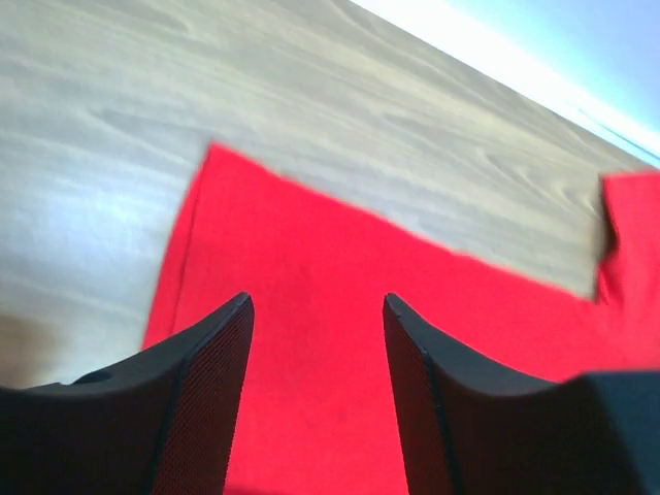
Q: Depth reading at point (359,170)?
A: Point (359,170) lies at roughly 30.3 cm from the camera.
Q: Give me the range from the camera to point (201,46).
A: Seen from the camera, point (201,46) lies at a depth of 26.5 cm.
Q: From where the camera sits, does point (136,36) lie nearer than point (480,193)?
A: yep
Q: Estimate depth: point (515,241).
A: From the viewpoint of this photo, point (515,241) is 35.2 cm away.
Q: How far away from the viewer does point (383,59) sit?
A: Looking through the camera, point (383,59) is about 30.7 cm away.
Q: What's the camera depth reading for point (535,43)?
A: Measured from the camera, point (535,43) is 32.5 cm away.
